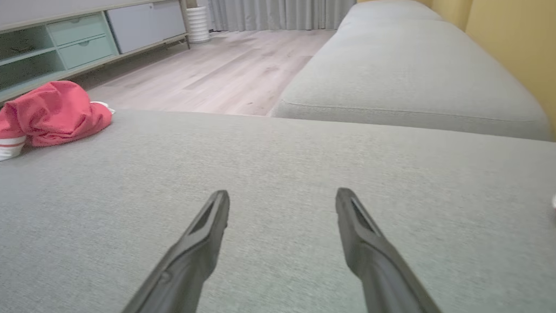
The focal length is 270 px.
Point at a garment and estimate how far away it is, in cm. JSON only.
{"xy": [49, 114], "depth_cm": 39.7}
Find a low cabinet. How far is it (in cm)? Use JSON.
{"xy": [40, 46], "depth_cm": 170.1}
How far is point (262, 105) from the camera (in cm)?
146.1
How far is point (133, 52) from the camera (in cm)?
222.3
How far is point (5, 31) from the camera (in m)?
1.418
